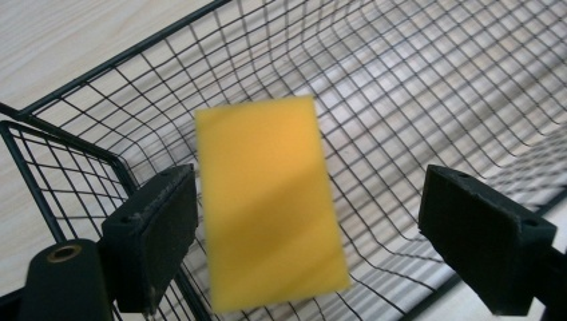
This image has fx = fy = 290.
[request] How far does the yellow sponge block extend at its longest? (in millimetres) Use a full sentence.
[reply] The estimated length of the yellow sponge block is 103 millimetres.
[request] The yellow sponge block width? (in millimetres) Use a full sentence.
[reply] The width across the yellow sponge block works out to 66 millimetres.
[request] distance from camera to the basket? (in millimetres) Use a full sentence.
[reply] Relative to the camera, the basket sits at a depth of 201 millimetres.
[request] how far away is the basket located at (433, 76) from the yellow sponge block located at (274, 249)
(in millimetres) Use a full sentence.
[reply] The yellow sponge block located at (274, 249) and the basket located at (433, 76) sit about 160 millimetres from each other.
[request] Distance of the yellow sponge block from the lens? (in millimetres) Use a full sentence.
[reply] The distance from the camera to the yellow sponge block is 144 millimetres.
